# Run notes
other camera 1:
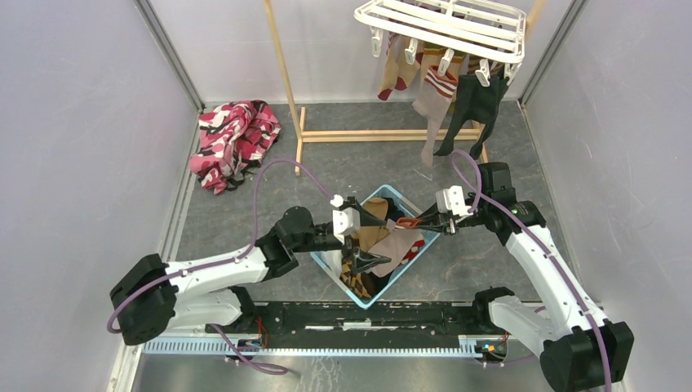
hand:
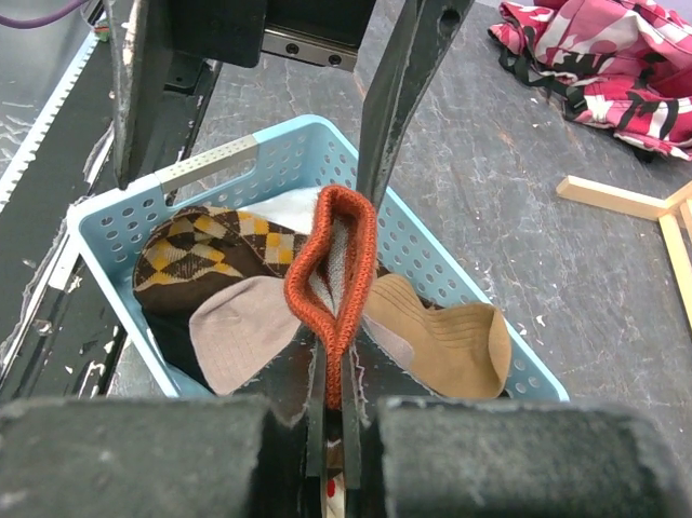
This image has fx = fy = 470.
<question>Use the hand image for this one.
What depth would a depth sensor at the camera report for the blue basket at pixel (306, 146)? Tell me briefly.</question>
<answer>391 mm.</answer>
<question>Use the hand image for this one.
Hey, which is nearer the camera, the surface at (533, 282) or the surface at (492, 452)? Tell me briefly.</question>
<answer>I'd say the surface at (492, 452).</answer>
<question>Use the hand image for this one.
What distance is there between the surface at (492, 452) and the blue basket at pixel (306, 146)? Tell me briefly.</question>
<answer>The distance is about 378 mm.</answer>
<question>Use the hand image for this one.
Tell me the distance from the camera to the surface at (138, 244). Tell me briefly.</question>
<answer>The depth is 346 mm.</answer>
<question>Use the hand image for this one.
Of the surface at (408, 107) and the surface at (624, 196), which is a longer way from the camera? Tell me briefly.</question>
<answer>The surface at (624, 196) is farther.</answer>
